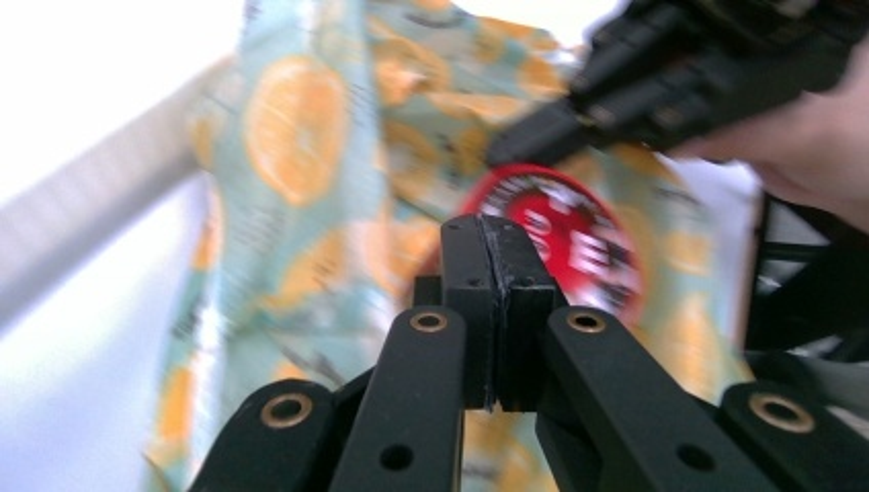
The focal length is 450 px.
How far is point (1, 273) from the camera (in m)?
0.144
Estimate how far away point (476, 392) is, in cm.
8.1
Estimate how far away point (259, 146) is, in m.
0.145
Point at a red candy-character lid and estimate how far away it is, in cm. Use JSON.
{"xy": [572, 240], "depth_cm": 14.3}
